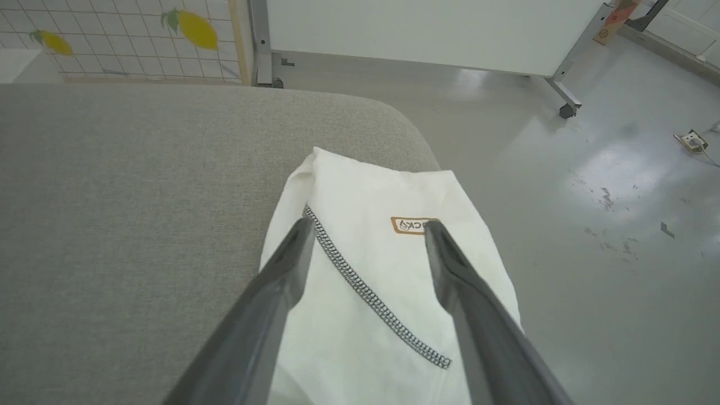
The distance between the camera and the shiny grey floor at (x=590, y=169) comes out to 93.7 centimeters.
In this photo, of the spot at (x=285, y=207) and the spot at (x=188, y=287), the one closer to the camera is the spot at (x=188, y=287).
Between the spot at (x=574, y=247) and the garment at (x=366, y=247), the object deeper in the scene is the spot at (x=574, y=247).
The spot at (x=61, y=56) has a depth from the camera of 64.5 centimeters.
